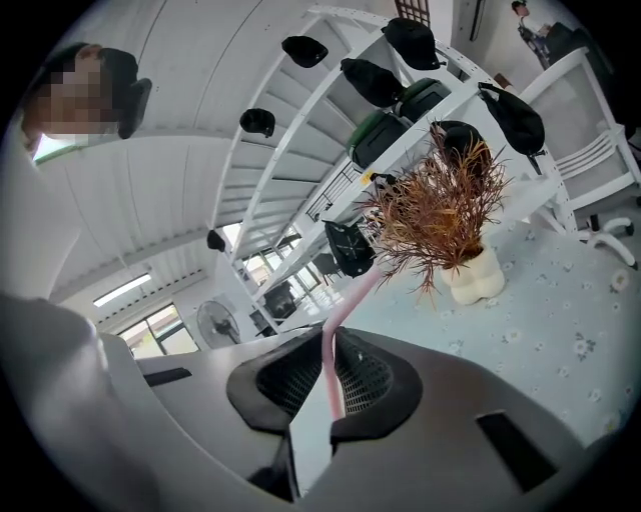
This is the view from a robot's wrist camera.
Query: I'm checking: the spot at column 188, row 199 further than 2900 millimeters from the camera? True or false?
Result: false
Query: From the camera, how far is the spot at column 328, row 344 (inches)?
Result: about 3.9 inches
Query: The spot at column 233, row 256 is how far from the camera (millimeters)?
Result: about 1246 millimeters
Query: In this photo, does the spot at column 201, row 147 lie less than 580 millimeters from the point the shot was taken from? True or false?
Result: false
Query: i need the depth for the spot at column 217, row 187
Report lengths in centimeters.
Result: about 201.0 centimeters
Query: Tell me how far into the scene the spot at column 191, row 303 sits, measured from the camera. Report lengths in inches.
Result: about 119.6 inches
